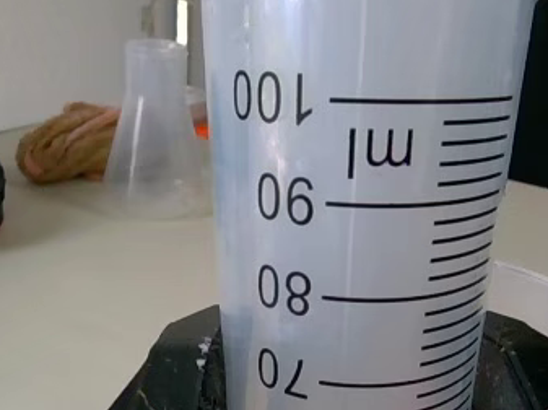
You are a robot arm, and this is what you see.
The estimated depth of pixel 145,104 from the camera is 51.4 centimetres.
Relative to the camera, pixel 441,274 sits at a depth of 6.8 centimetres.
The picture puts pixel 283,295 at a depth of 6.9 centimetres.
